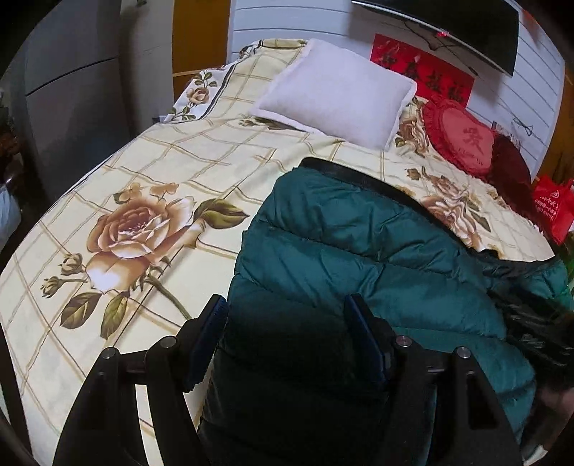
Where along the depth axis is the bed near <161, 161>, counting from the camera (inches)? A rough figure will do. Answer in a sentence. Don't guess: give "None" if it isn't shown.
Along the camera's viewing axis, the bed near <161, 161> is 13 in out.
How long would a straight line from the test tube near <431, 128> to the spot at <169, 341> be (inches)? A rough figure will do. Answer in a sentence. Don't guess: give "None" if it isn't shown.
None
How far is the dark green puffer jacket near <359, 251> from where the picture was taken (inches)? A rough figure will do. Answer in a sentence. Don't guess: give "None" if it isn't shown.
Measured from the camera, the dark green puffer jacket near <359, 251> is 5 in away.
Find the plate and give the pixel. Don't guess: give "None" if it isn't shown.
None
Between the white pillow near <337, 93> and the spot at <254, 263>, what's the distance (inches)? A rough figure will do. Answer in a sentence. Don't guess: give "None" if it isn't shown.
A string stretched from the white pillow near <337, 93> to the spot at <254, 263> would measure 22 in.
